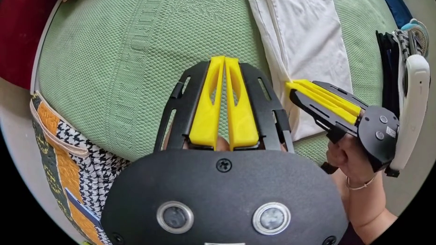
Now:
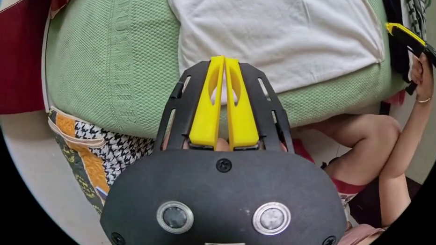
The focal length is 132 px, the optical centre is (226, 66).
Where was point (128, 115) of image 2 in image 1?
[124, 138]
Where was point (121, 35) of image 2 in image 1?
[135, 54]
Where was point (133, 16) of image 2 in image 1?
[153, 39]
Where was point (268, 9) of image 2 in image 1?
[285, 66]
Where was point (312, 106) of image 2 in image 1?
[307, 157]
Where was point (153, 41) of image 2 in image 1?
[170, 73]
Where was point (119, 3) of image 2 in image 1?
[140, 19]
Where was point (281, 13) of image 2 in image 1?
[295, 72]
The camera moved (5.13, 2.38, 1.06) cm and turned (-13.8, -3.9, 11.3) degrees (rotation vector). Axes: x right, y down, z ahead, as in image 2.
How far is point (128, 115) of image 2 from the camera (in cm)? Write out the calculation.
In image 1: (124, 138)
Lens distortion: too large to triangulate
Estimated depth ≈ 23.3 cm
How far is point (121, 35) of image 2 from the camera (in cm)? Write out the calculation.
In image 1: (135, 54)
Lens distortion: too large to triangulate
Estimated depth ≈ 23.4 cm
